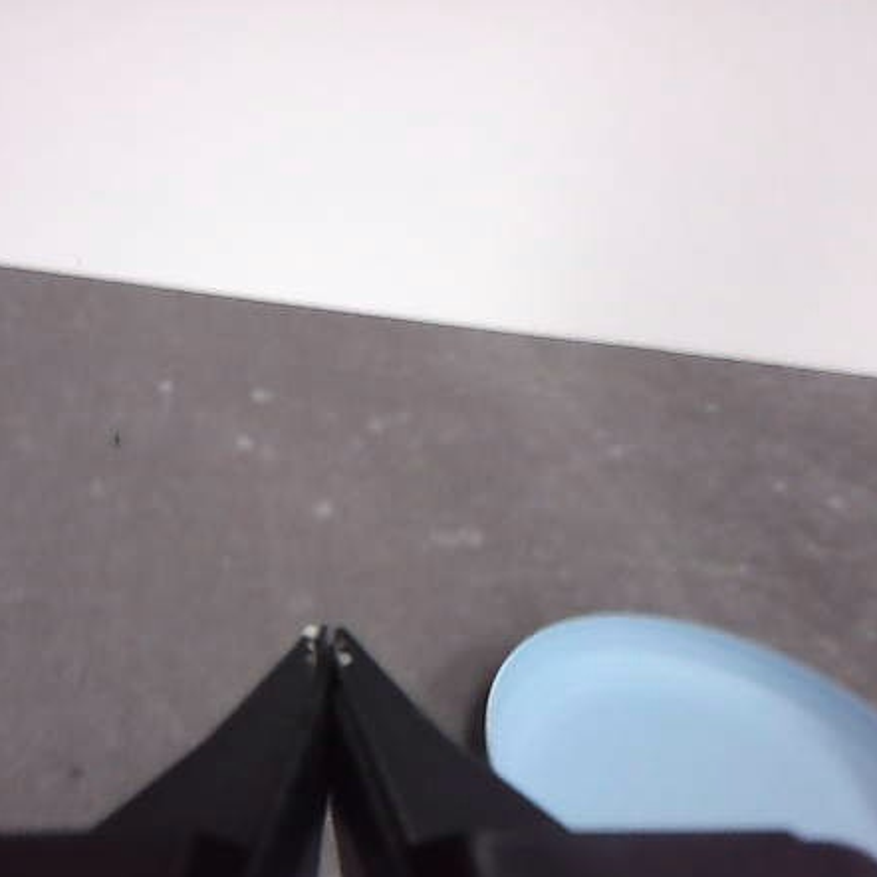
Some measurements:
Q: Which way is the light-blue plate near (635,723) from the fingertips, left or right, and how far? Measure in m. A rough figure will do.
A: Right: 0.14 m.
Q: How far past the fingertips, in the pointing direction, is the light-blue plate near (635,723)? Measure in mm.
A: 222 mm.
